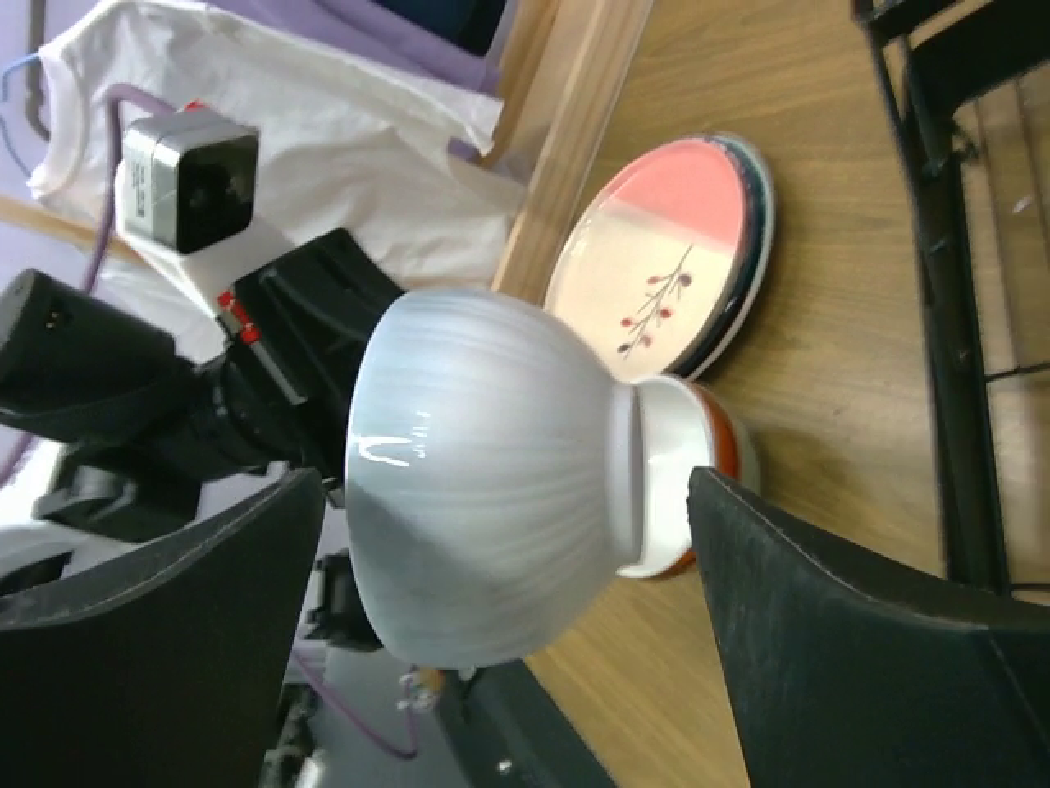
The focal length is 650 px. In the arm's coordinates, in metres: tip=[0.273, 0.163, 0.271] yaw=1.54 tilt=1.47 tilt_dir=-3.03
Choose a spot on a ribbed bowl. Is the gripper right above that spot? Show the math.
Ribbed bowl: pixel (494, 476)
Spot straight below the gripper: (535, 491)
Offset right in the picture ≈ -0.001 m
Offset up in the picture ≈ 0.002 m
Picture right, in the arm's axes = (cos(yaw), sin(yaw)) = (cos(1.54), sin(1.54)) = (0.031, 1.000)
Picture up, in the arm's axes = (-sin(yaw), cos(yaw)) = (-1.000, 0.031)
Move = offset right · picture right + offset up · picture up = -0.001 · (0.031, 1.000) + 0.002 · (-1.000, 0.031) = (-0.002, -0.001) m
New position = tip + move = (0.273, 0.163) + (-0.002, -0.001) = (0.271, 0.162) m
Length of the move = √((-0.002)² + (-0.001)²) = 0.002 m
Lined up (within 0.02 m)? 0.002 < 0.02, so yes
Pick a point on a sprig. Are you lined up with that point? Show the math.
Sprig: pixel (660, 306)
Spot straight below the gripper: (535, 491)
Offset right in the picture ≈ -0.124 m (measured in the arm's xy plane; from this camera angle, the point appears right of the landing spot)
Offset up in the picture ≈ 0.225 m
Picture right, in the arm's axes = (cos(yaw), sin(yaw)) = (cos(1.54), sin(1.54)) = (0.031, 1.000)
Picture up, in the arm's axes = (-sin(yaw), cos(yaw)) = (-1.000, 0.031)
Move = offset right · picture right + offset up · picture up = -0.124 · (0.031, 1.000) + 0.225 · (-1.000, 0.031) = (-0.229, -0.117) m
New position = tip + move = (0.273, 0.163) + (-0.229, -0.117) = (0.044, 0.046) m
Length of the move = √((-0.229)² + (-0.117)²) = 0.257 m
Lined up (within 0.02 m)? 0.257 ≥ 0.02, so no
